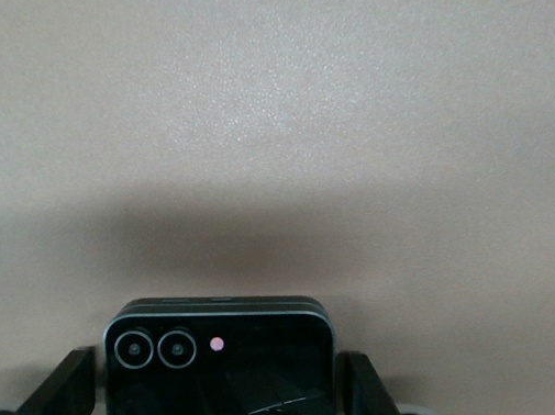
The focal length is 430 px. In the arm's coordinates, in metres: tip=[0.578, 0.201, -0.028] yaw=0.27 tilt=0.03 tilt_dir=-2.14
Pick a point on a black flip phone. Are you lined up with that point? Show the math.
Black flip phone: pixel (220, 395)
Going straight down, the gripper lands at: (220, 362)
Error right in the picture ≈ 0.003 m
Error up in the picture ≈ 0.006 m, after correcting for the viewing angle (in raw pixels, the point is below the landing spot)
Picture right, in the arm's axes = (cos(yaw), sin(yaw)) = (cos(0.27), sin(0.27)) = (0.964, 0.267)
Picture up, in the arm's axes = (-sin(yaw), cos(yaw)) = (-0.267, 0.964)
Move = error right × picture right + error up × picture up = 0.003 × (0.964, 0.267) + 0.006 × (-0.267, 0.964) = (0.001, 0.007) m
Target = tip + move = (0.578, 0.201) + (0.001, 0.007) = (0.579, 0.208) m
Distance to move = √(0.001² + 0.007²) = 0.007 m
Lined up (within 0.02 m)? 0.007 < 0.02, so yes
